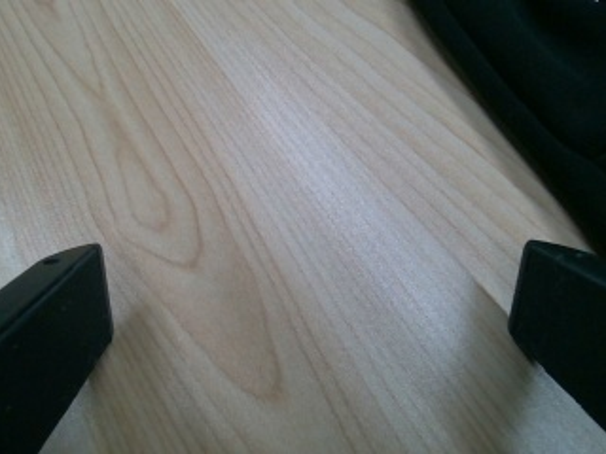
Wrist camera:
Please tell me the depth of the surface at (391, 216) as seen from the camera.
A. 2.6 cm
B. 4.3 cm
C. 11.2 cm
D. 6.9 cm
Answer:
C. 11.2 cm
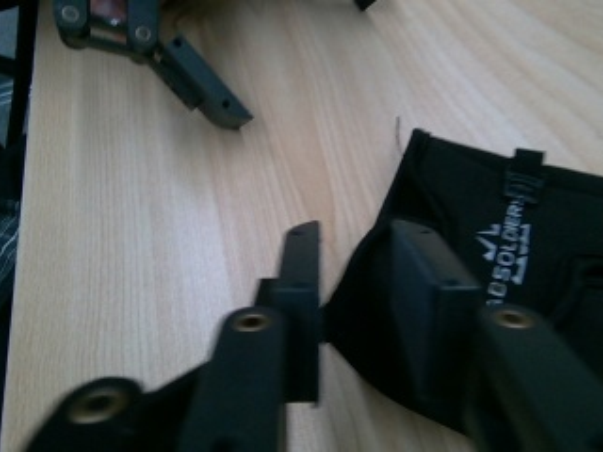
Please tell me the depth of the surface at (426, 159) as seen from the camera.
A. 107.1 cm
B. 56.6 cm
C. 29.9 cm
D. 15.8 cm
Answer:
D. 15.8 cm
